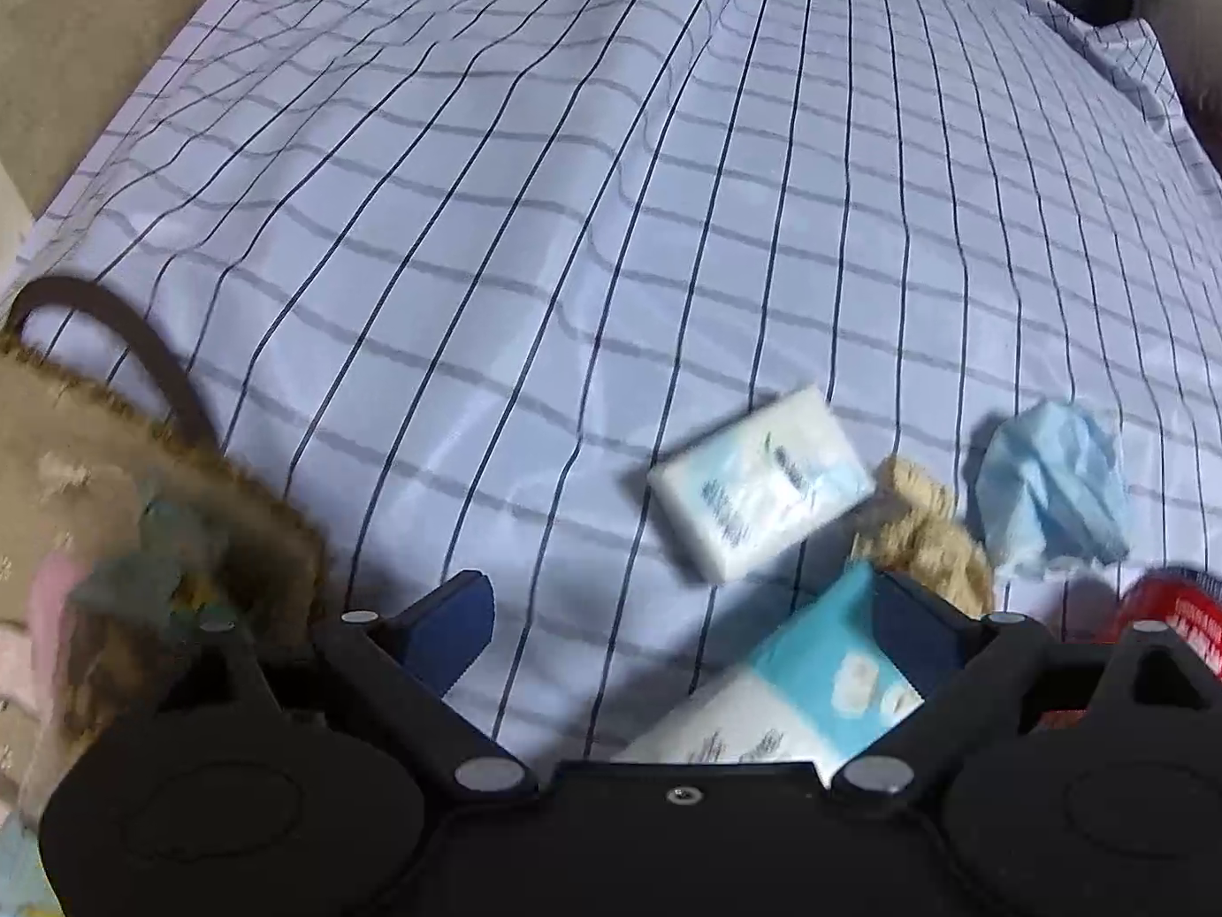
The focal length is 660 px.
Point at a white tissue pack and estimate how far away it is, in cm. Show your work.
Location: (771, 477)
Opposite edges: (678, 532), (844, 436)
Apparent size = √((844 - 678)² + (532 - 436)²) = 192 px
True size ≈ 7.5 cm
Distance from the camera = focal length × true size / apparent size = 660 × 7.5 / 192 = 25.8 cm
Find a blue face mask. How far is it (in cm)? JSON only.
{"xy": [1051, 498], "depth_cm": 26.0}
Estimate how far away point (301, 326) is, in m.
0.222
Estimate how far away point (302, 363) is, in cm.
21.8
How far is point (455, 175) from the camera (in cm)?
26.6
